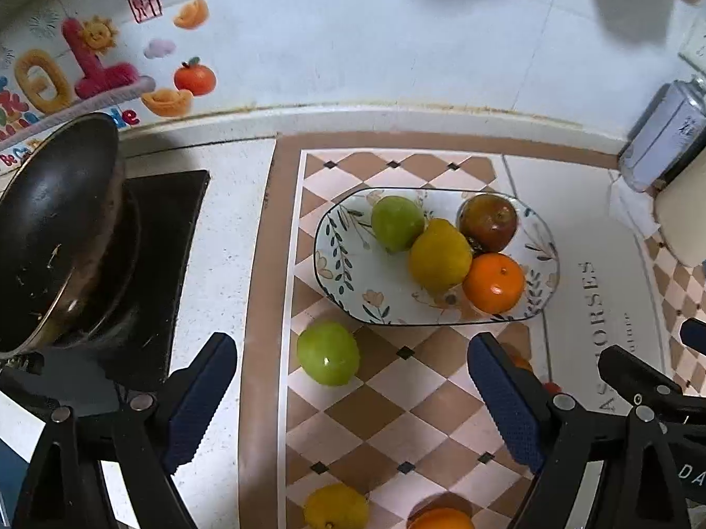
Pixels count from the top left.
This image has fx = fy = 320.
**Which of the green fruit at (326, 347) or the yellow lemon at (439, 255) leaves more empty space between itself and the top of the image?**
the green fruit

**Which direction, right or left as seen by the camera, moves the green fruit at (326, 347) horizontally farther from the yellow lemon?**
left

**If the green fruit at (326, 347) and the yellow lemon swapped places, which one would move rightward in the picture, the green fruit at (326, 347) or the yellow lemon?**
the green fruit

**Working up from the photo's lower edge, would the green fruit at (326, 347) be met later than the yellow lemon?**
no

